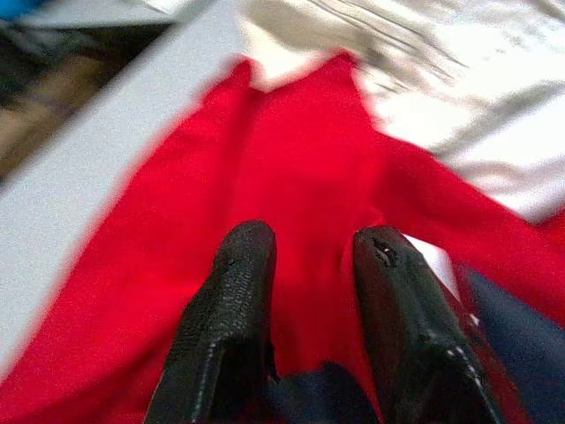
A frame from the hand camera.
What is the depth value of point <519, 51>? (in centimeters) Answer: About 15.2 centimeters from the camera.
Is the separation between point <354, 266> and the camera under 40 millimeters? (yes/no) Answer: No.
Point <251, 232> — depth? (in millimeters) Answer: I'd say 86 millimeters.
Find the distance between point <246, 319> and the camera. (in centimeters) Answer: The depth is 6.1 centimeters.
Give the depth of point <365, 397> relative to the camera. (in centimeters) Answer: It's 8.1 centimeters away.
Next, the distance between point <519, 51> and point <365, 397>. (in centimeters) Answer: I get 15.6 centimeters.
